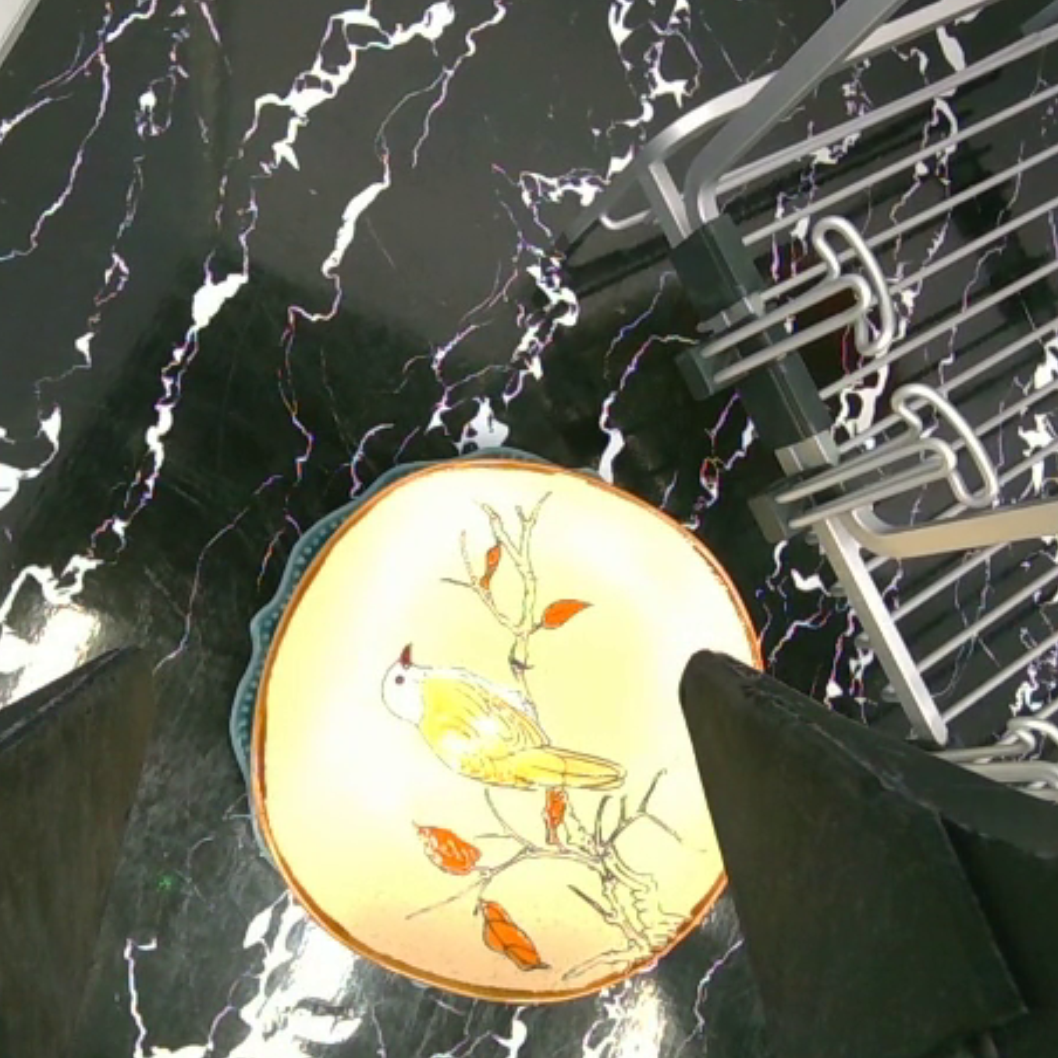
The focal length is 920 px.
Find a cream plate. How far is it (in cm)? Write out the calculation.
Pixel: (483, 811)
Opposite edges: (455, 988), (544, 464)
Size in pixels = sqrt((544 - 455)**2 + (988 - 464)**2) = 532 px
True size ~ 19.3 cm
Depth = focal length * true size / size in pixels = 920 * 19.3 / 532 = 33.4 cm
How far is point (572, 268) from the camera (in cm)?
40.1
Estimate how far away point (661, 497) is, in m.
0.400
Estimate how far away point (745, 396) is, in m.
0.339
